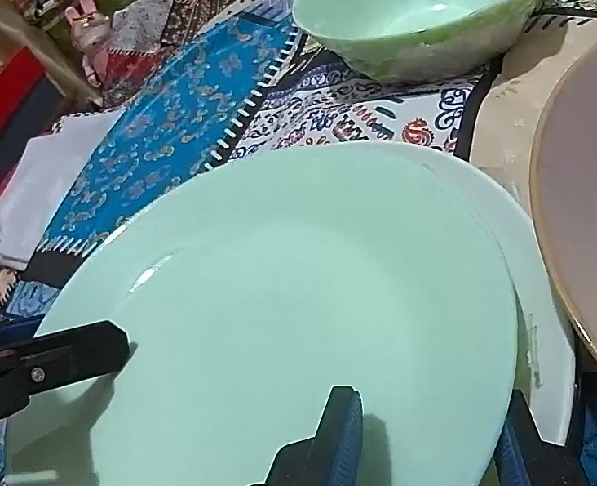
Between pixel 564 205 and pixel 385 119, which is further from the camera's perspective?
pixel 385 119

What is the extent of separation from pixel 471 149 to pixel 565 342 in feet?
0.327

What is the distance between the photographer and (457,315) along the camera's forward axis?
125mm

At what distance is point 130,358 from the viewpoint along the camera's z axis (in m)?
0.179

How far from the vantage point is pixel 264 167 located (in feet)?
0.659

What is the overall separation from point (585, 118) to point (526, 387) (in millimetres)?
82

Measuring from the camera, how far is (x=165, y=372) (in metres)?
0.168

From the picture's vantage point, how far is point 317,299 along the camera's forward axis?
0.525 feet

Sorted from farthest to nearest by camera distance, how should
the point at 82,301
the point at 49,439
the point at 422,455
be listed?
the point at 82,301 > the point at 49,439 > the point at 422,455

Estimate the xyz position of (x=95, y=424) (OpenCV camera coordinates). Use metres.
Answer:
(-0.075, 0.060, 0.161)

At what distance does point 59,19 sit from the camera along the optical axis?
1.509 m

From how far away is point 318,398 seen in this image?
0.139 meters

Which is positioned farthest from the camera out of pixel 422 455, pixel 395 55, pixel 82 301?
pixel 395 55

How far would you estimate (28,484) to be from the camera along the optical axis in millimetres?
145

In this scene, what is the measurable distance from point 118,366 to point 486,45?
214 mm

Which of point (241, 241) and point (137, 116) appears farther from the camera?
point (137, 116)

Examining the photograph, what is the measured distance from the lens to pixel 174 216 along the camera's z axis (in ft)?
0.686

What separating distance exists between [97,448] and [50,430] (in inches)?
0.99

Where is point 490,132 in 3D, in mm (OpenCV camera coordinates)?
(77, -47, 194)

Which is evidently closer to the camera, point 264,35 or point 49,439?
point 49,439

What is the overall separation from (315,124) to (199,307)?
0.121m

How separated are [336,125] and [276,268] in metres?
0.102

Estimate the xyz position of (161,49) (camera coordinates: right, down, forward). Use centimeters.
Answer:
(-31.4, -41.3, 101.5)
